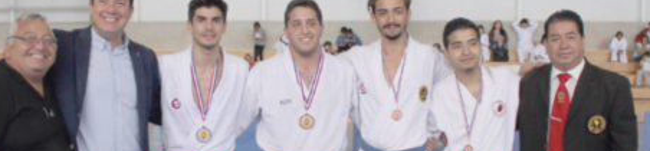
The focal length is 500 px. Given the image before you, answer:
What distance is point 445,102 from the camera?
10.5ft

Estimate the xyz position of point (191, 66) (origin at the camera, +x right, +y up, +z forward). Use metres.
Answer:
(-0.83, 0.05, 3.08)

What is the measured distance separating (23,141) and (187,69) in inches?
41.2

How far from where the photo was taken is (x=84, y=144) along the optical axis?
2.83m

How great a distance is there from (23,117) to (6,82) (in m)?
0.18

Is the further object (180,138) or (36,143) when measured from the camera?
(180,138)

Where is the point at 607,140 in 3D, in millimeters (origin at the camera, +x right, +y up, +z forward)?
(1637, -377, 2985)

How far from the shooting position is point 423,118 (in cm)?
319

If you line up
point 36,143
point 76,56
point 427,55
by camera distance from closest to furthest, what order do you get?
point 36,143, point 76,56, point 427,55

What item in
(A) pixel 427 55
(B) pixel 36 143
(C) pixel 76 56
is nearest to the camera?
(B) pixel 36 143

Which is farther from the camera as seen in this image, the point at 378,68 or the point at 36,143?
the point at 378,68

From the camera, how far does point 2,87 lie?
7.19 ft

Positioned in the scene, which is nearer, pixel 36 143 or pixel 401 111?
pixel 36 143

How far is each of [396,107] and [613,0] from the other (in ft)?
53.8

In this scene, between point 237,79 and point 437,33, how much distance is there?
13.9 meters

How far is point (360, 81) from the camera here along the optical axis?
323 cm

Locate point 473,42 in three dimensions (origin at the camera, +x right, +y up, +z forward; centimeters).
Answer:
(90, 20, 307)

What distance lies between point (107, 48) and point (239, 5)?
13092mm

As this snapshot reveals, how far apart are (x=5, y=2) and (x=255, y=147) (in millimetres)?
12618

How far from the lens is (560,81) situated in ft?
10.0

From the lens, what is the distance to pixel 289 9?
3.03 meters

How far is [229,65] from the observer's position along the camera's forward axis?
10.2 feet

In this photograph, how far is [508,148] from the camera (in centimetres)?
314
